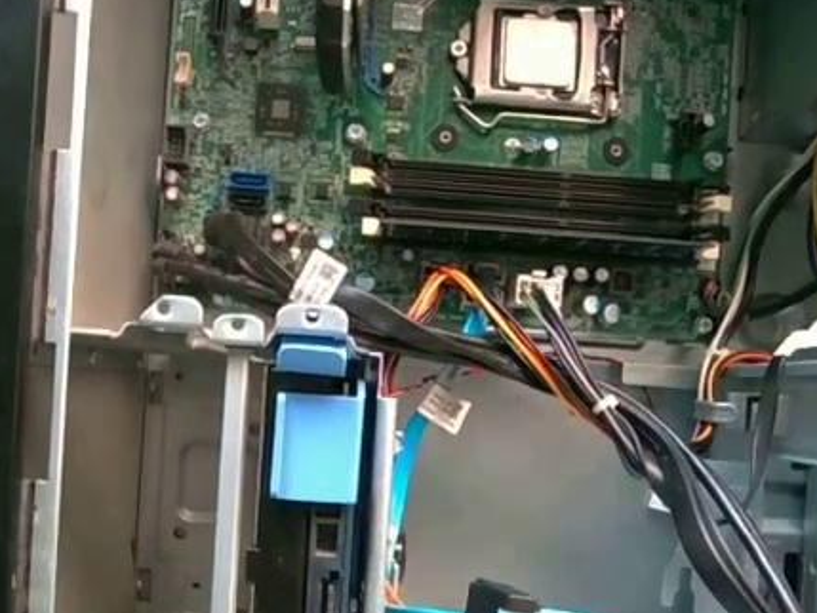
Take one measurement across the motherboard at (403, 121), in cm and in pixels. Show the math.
True size ≈ 24.3 cm
Edges: (169, 112), (728, 135)
Size in the image = √((728 - 169)² + (135 - 112)²) = 559 px
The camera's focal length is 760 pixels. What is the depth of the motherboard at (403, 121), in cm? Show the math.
Distance = focal length × true size / size in the image = 760 × 24.3 / 559 = 33.0 cm
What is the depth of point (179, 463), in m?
0.336
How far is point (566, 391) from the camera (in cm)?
27.2
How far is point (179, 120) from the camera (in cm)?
32.0
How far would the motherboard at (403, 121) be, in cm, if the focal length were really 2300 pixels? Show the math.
Distance = focal length × true size / size in the image = 2300 × 24.3 / 559 = 100.0 cm
